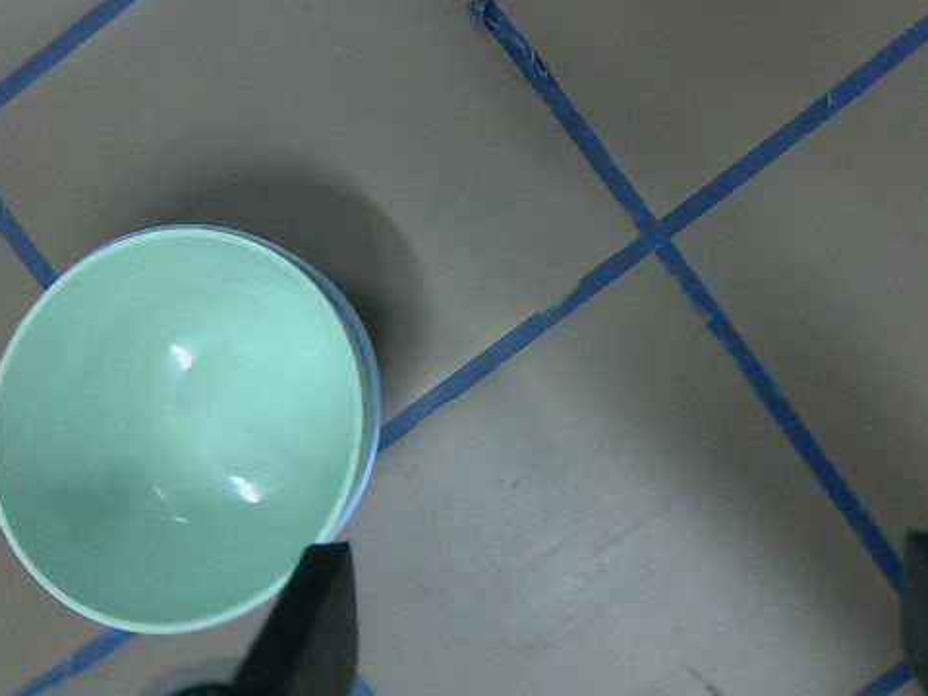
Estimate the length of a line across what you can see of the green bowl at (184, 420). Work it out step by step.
Physical size ≈ 15.8 cm
Edge pixels: (31, 572), (323, 280)
Size in pixels = √((323 - 31)² + (572 - 280)²) = 413 px
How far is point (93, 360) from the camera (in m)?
0.385
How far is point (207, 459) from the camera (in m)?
0.415
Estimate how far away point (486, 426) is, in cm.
42.4
